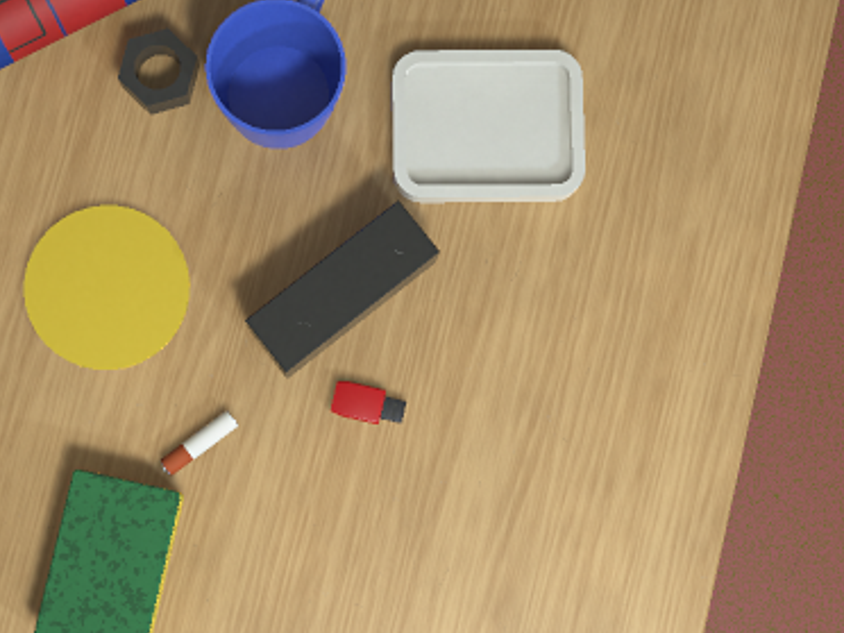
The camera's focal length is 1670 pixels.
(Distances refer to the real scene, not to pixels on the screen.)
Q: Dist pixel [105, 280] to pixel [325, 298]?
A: 12.5 cm
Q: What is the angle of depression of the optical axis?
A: 82°
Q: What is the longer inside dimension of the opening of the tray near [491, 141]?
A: 8.9 cm
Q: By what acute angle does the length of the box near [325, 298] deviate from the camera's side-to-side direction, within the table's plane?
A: 39°
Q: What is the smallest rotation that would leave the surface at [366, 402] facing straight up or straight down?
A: 0°
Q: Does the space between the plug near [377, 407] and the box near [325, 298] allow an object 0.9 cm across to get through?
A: yes
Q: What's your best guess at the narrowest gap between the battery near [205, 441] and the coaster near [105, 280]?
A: 4.7 cm
